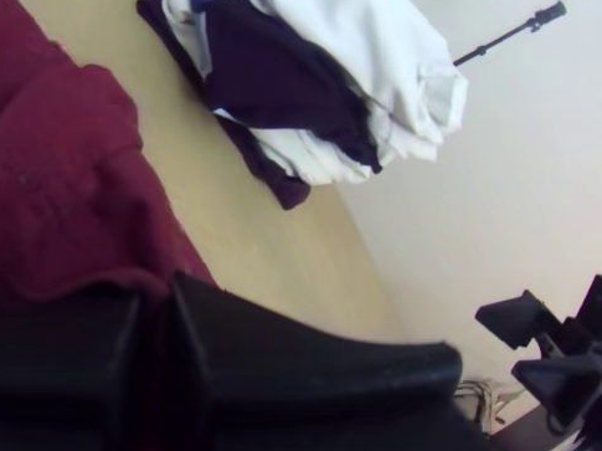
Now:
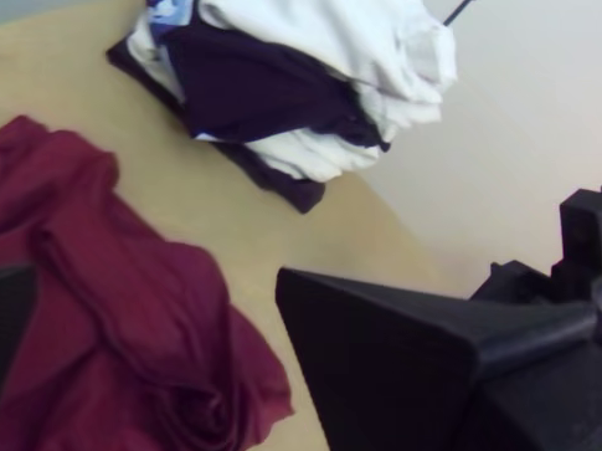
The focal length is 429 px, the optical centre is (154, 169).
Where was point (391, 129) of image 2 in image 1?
[389, 155]
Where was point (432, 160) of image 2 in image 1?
[395, 192]
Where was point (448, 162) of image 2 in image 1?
[410, 198]
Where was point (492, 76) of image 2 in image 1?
[475, 131]
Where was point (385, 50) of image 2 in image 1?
[408, 81]
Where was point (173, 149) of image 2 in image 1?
[181, 115]
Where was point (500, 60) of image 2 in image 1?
[487, 119]
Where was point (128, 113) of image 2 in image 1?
[147, 68]
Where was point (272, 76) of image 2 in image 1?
[298, 72]
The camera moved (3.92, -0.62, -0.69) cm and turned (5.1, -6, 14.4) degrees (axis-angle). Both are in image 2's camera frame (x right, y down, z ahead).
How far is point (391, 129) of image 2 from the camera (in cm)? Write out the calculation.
Same point in image 1: (389, 155)
Lens distortion: too large to triangulate
Depth by eye ≈ 37.2 cm
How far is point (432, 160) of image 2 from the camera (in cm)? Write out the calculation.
Same point in image 1: (395, 192)
Lens distortion: too large to triangulate
Depth by eye ≈ 137.9 cm
